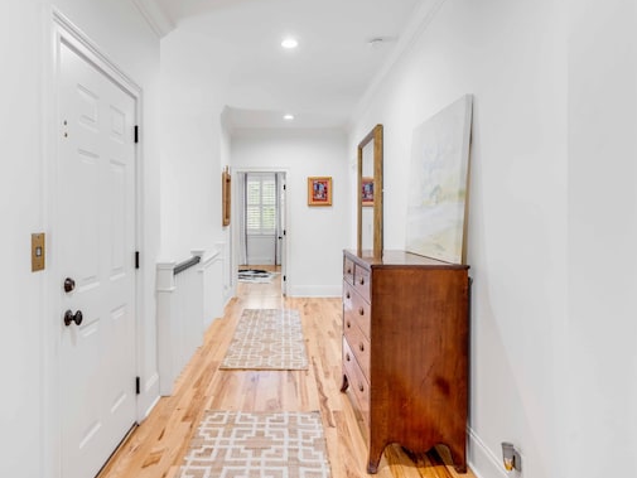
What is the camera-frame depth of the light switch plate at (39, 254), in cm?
144.4
